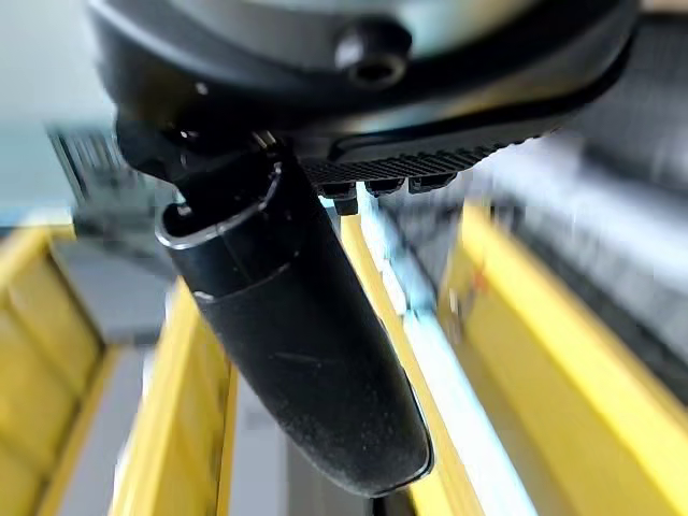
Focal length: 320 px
the point at x=455, y=17 compared to the point at x=333, y=243, nearer	point at x=455, y=17
the point at x=175, y=157 camera range (centimeters)	5.5
dist the point at x=334, y=42 to the point at x=333, y=243 (centimeters)	3.3
the point at x=341, y=334 / the point at x=270, y=25 distance (centimeters)	5.1
depth to the point at x=284, y=388 (centimeters)	6.9
the point at x=270, y=25 camera depth (centimeters)	4.0
distance from camera to the point at x=341, y=334 (centimeters)	6.5
the point at x=334, y=42 range from camera (centimeters)	4.1
